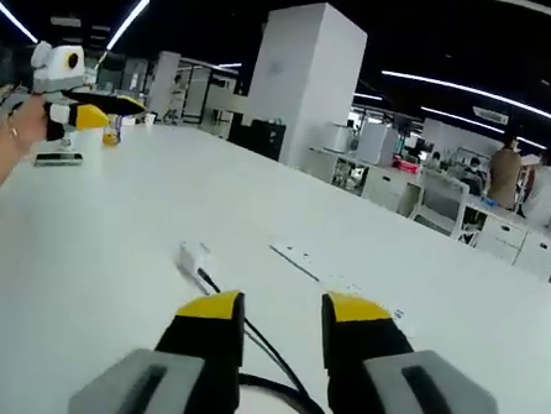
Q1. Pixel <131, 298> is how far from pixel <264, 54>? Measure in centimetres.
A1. 376.1 centimetres

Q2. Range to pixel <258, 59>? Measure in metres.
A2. 3.354 metres

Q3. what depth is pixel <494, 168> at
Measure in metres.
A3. 2.236 metres

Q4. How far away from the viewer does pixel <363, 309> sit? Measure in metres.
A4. 0.094 metres

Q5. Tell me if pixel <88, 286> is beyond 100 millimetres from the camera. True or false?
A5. true

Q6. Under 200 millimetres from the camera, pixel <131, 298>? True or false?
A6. false

